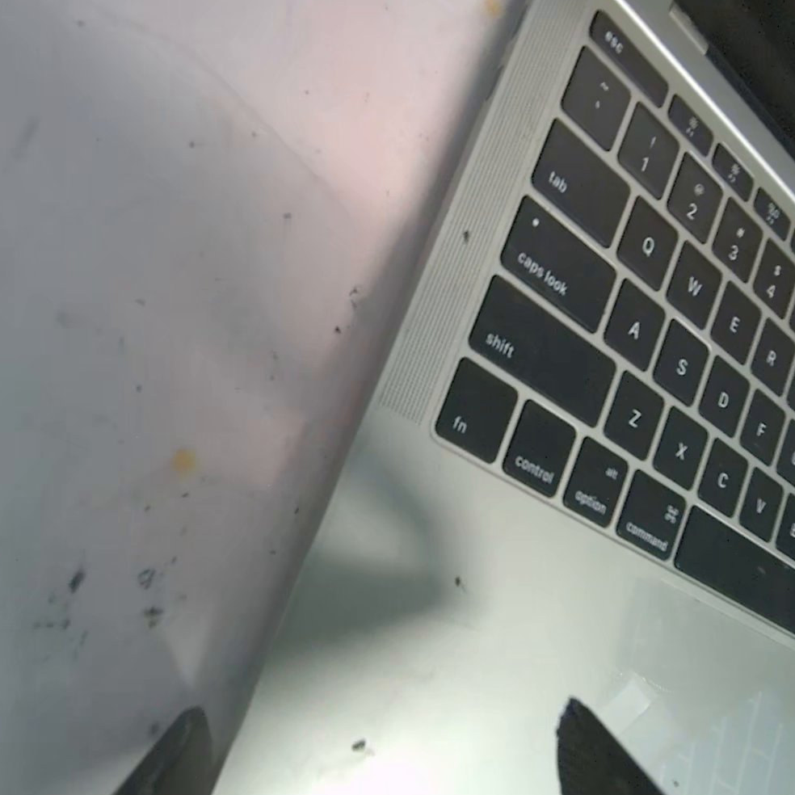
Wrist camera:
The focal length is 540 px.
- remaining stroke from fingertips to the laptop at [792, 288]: 9.5 centimetres
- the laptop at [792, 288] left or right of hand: right
